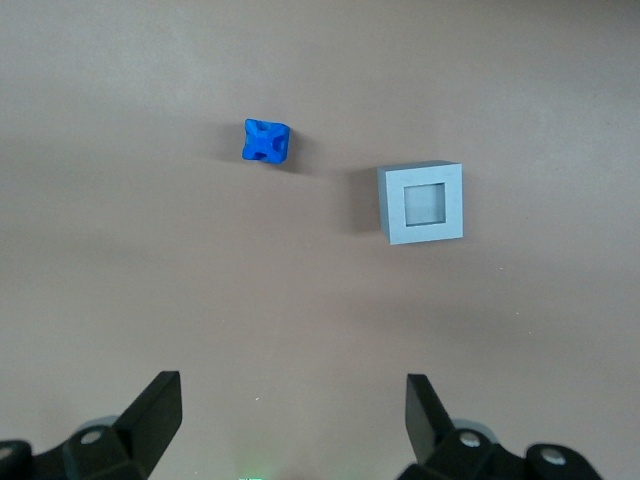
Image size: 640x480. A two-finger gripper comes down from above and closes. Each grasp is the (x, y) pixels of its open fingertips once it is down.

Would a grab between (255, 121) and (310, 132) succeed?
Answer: No

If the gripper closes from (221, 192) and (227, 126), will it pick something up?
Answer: No

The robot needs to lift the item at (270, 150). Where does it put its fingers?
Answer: [[240, 138], [295, 144]]

